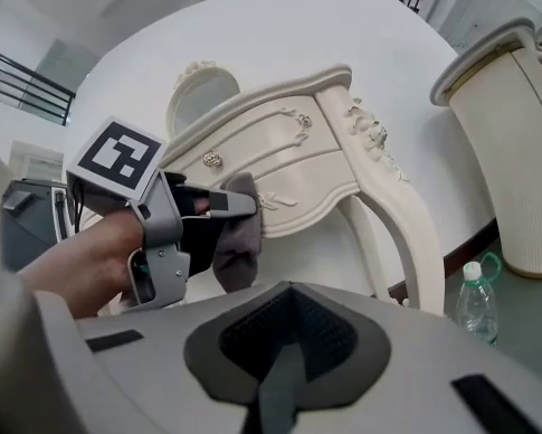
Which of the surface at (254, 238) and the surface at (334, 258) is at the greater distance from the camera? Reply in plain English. The surface at (334, 258) is more distant.
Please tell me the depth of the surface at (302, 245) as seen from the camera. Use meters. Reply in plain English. Somewhere near 0.672 m.
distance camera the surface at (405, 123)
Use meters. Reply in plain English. About 0.547 m.
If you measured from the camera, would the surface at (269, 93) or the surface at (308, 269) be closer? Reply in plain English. Closer: the surface at (269, 93)
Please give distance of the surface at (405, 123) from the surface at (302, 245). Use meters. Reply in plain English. It comes to 0.715 m.
